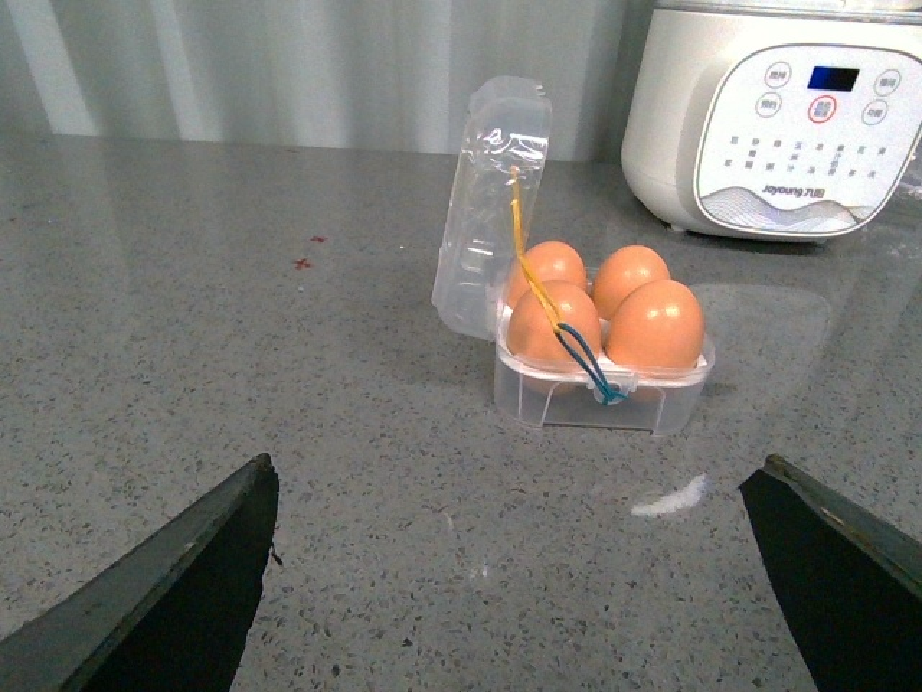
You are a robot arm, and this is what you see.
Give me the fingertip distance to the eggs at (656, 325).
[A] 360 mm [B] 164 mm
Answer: [B] 164 mm
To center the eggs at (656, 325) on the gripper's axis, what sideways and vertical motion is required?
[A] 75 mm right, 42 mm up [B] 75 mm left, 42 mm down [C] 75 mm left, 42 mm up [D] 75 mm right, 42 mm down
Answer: [D] 75 mm right, 42 mm down
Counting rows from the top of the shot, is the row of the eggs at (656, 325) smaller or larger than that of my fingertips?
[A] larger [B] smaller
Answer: [B] smaller
